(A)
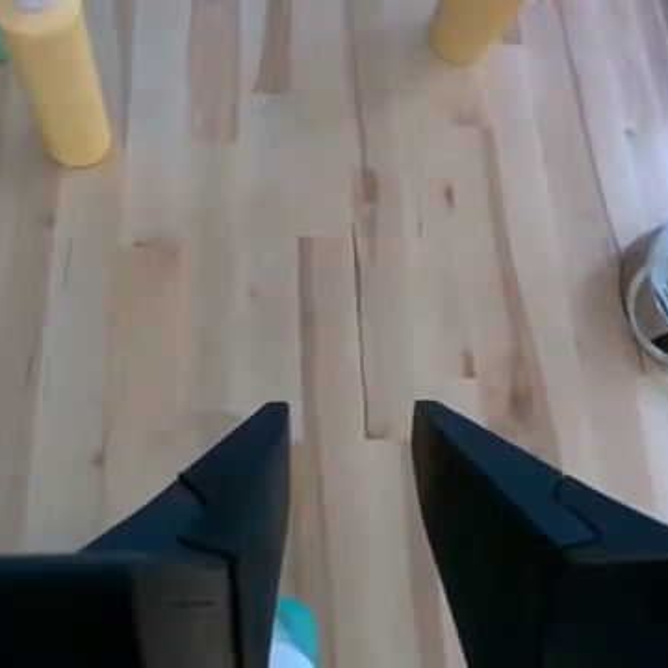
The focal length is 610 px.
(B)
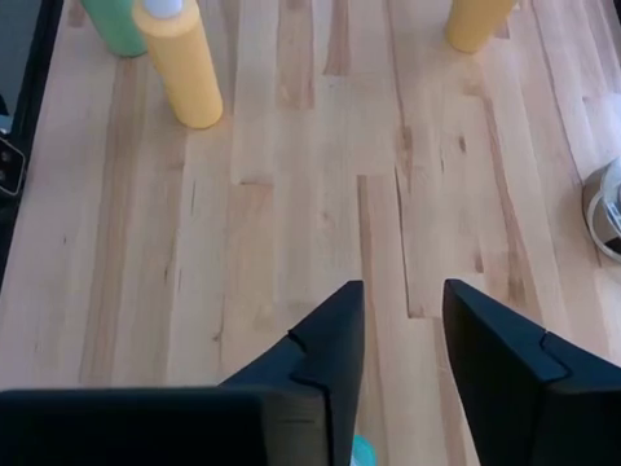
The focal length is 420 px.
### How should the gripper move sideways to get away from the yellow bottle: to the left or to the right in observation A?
Right

